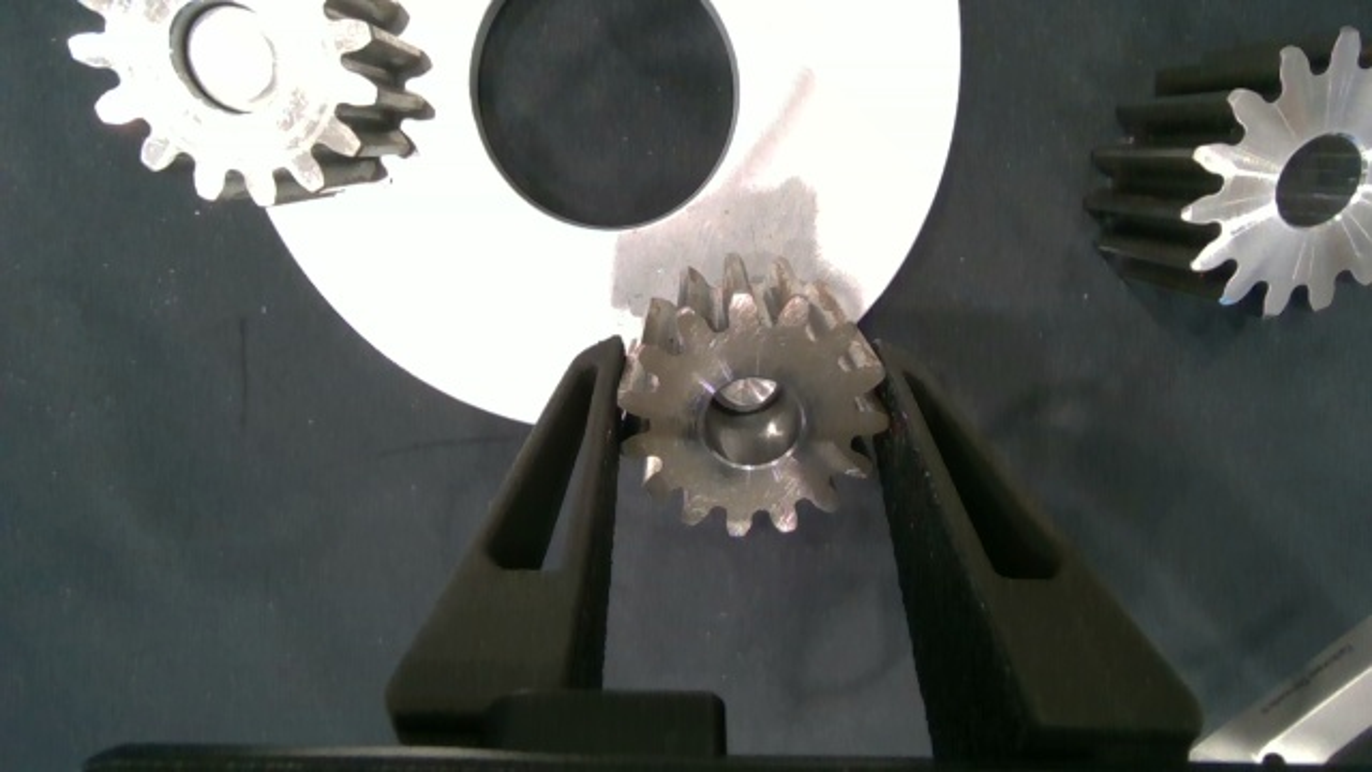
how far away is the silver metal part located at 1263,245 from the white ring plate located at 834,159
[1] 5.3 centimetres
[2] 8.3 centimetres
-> [2] 8.3 centimetres
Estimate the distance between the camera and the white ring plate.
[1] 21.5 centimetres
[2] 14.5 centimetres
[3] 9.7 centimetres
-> [2] 14.5 centimetres
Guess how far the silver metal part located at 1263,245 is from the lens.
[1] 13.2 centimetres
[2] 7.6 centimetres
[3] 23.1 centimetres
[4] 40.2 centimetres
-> [1] 13.2 centimetres
